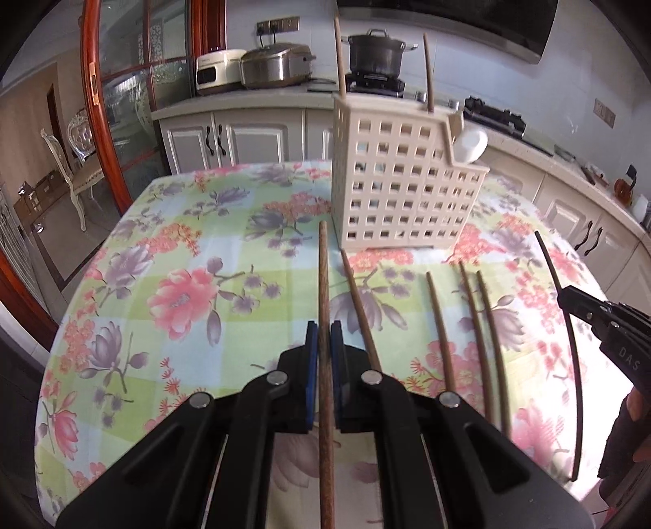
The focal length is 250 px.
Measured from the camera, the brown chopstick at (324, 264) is 161 millimetres away.
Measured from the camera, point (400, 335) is 194 millimetres away.
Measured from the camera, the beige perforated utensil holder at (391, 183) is 204 millimetres away.
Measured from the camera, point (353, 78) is 694 millimetres away.
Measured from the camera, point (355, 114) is 158 millimetres away.
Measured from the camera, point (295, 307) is 212 millimetres away.
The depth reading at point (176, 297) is 212 millimetres.
